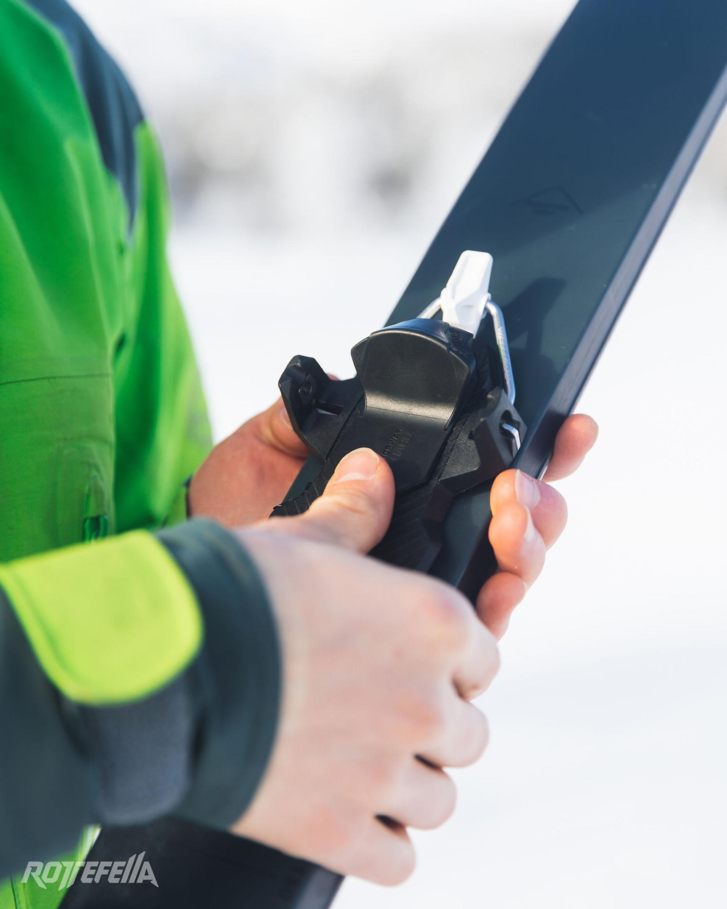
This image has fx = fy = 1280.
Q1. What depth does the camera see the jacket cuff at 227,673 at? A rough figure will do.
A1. roughly 367 millimeters

